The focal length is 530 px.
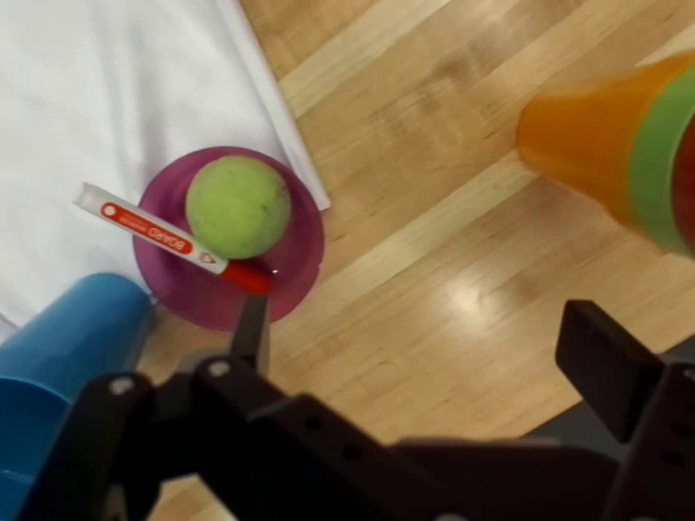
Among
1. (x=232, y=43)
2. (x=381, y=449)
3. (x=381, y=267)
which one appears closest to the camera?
(x=381, y=449)

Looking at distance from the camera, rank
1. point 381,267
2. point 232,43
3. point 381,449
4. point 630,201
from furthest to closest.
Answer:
point 381,267, point 232,43, point 630,201, point 381,449

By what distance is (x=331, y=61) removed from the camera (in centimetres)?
34.5

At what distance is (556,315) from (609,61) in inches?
6.96

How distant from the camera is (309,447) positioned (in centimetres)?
8.5

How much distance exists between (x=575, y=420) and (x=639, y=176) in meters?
0.28

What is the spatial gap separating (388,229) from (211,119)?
14.3cm

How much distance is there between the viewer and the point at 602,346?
141mm

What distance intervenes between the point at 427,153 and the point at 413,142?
0.01 metres

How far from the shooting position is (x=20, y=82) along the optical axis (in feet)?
1.10

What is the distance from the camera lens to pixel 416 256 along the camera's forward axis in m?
0.38

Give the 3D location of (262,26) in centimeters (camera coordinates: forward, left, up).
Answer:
(33.8, 5.5, 15.0)

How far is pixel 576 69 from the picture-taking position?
0.35 meters

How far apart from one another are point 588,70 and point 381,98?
134 mm

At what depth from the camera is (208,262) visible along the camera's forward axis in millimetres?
335

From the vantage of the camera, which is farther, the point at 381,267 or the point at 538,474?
the point at 381,267

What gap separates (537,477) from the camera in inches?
3.55

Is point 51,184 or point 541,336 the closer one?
point 51,184

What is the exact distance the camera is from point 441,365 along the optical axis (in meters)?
0.41

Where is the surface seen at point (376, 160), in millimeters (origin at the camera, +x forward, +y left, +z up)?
(363, -20, 68)

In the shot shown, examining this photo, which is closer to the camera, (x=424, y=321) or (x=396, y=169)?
(x=396, y=169)

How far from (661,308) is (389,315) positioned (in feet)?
0.66

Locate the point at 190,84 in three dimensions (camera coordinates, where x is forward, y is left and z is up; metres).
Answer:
(0.344, 0.104, 0.116)
